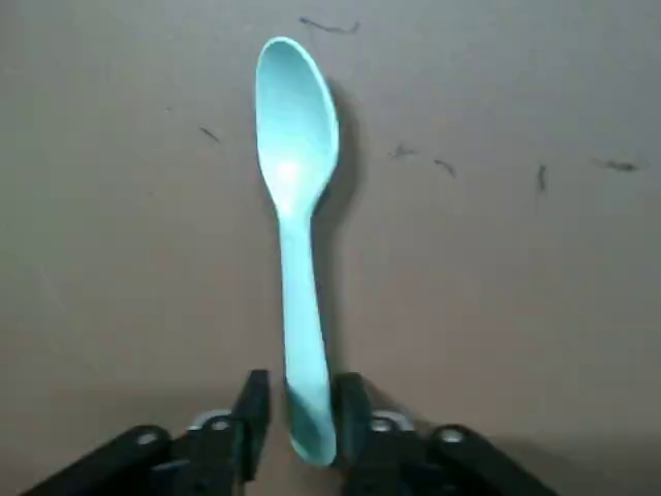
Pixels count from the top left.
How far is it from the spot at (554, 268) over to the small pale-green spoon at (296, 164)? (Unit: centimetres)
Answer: 8.5 cm
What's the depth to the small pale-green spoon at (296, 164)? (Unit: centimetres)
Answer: 13.0 cm
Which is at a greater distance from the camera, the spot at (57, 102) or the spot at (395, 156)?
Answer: the spot at (57, 102)
